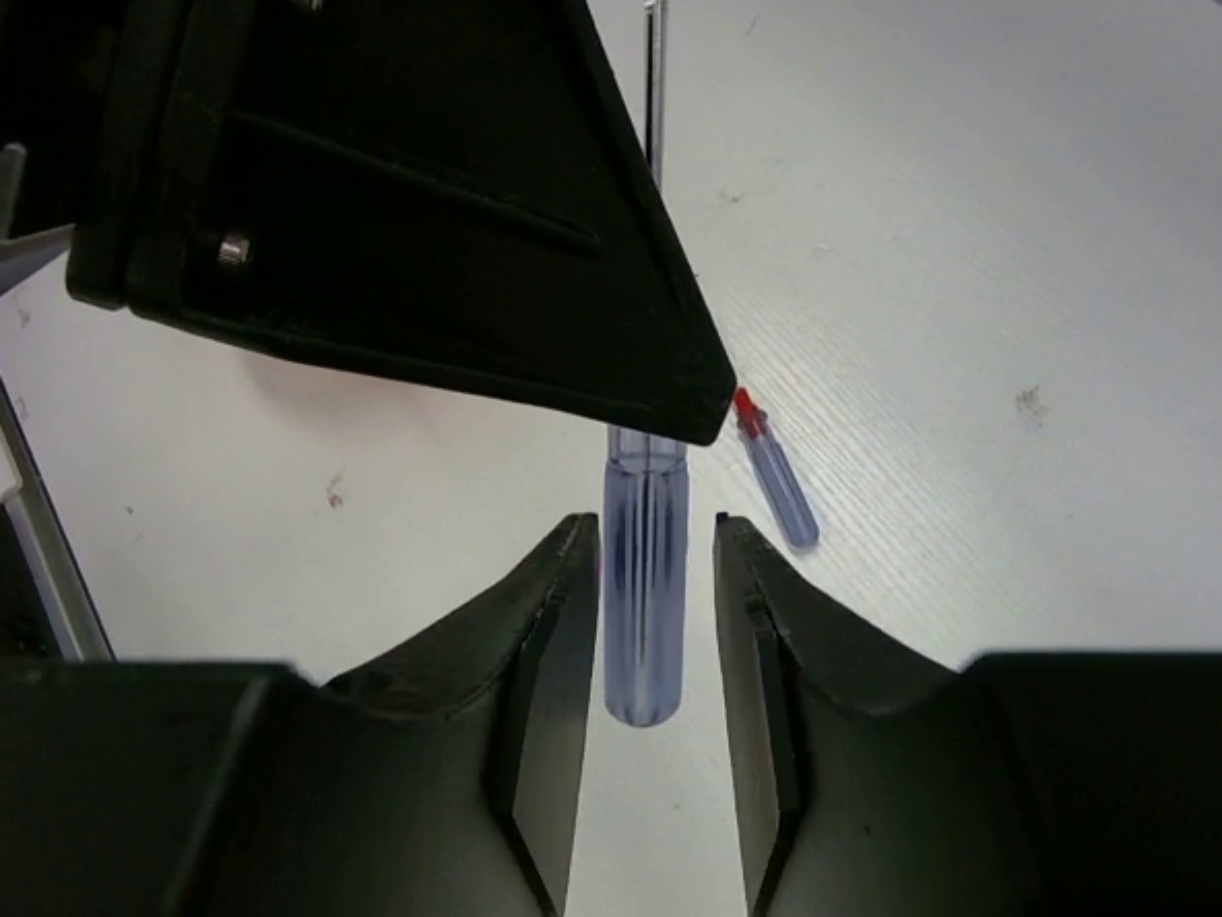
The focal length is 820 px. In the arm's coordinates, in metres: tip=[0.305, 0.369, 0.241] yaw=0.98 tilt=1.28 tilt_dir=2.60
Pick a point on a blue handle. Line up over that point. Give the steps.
Blue handle: at (645, 610)
Going straight down, the gripper lands at: (653, 531)
Error right in the image ≈ -0.003 m
Error up in the image ≈ -0.012 m
Image right, in the arm's axes = (cos(yaw), sin(yaw)) = (cos(0.98), sin(0.98)) = (0.557, 0.830)
Image up, in the arm's axes = (-sin(yaw), cos(yaw)) = (-0.830, 0.557)
Move = error right × image right + error up × image up = -0.003 × (0.557, 0.830) + (-0.012) × (-0.830, 0.557) = (0.008, -0.009) m
New position = tip + move = (0.305, 0.369) + (0.008, -0.009) = (0.313, 0.360) m
Distance to move = √(0.008² + (-0.009)²) = 0.012 m
Lined up before moving (within 0.02 m)? 0.012 < 0.02, so yes
